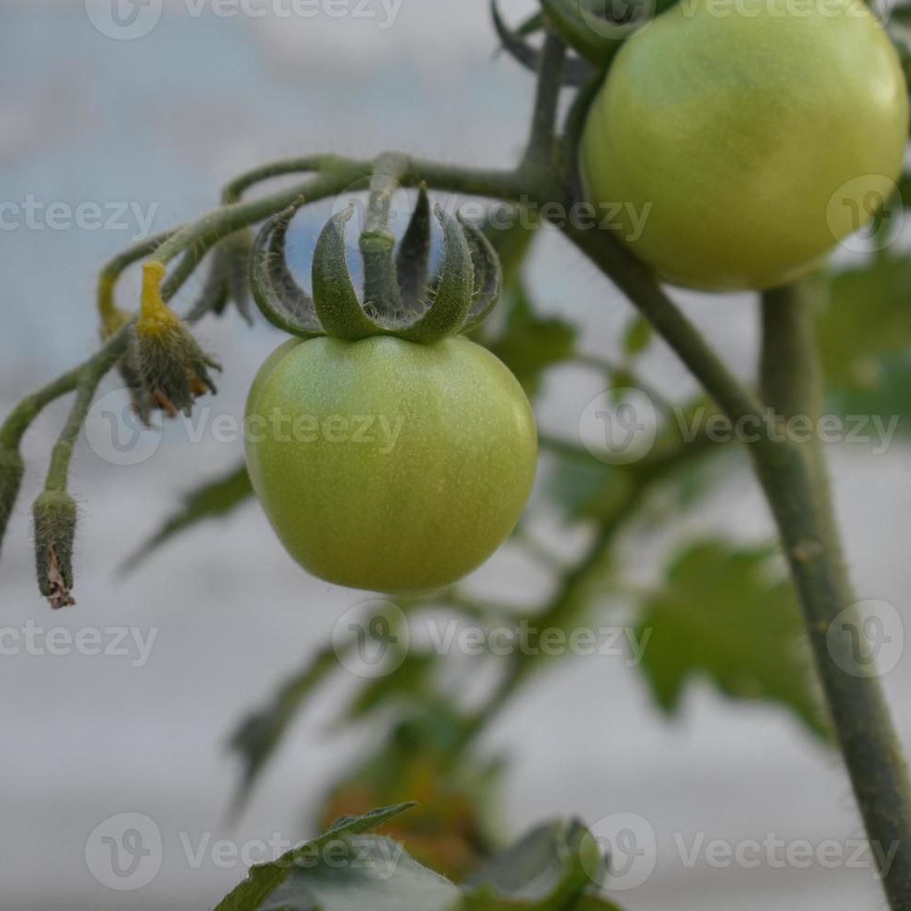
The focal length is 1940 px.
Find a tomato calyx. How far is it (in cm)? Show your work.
Location: (385, 279)
Opposite edges: (251, 282), (499, 276)
Size in pixels = √((499 − 251)² + (282 − 276)²) = 248 px
Actual size ≈ 3.5 cm
Depth = focal length × actual size / size in pixels = 1940 × 3.5 / 248 = 27.4 cm
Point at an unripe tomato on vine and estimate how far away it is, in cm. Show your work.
Location: (388, 411)
Opposite edges: (347, 212), (406, 591)
Size in pixels = √((406 − 347)² + (591 − 212)²) = 384 px
Actual size ≈ 5.2 cm
Depth = focal length × actual size / size in pixels = 1940 × 5.2 / 384 = 26.3 cm
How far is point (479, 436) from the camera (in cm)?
26.3
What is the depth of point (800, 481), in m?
0.310
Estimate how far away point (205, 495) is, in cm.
35.4
